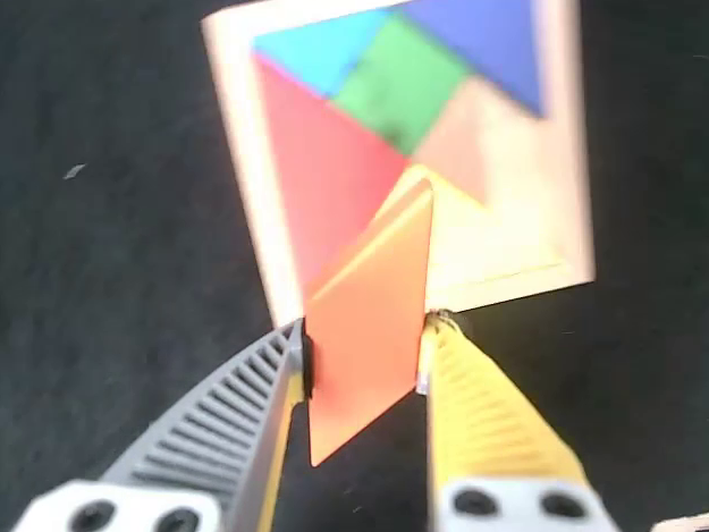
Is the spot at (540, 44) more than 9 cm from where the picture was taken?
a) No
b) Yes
b)
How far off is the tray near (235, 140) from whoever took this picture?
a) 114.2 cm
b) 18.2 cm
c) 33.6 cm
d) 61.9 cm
b)
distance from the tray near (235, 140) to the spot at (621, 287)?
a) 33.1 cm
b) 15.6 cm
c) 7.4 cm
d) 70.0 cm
b)
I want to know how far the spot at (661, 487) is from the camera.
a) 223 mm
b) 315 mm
a)
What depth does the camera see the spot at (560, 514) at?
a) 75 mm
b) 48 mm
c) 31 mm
a)
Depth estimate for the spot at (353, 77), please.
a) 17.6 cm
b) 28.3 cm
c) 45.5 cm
a)
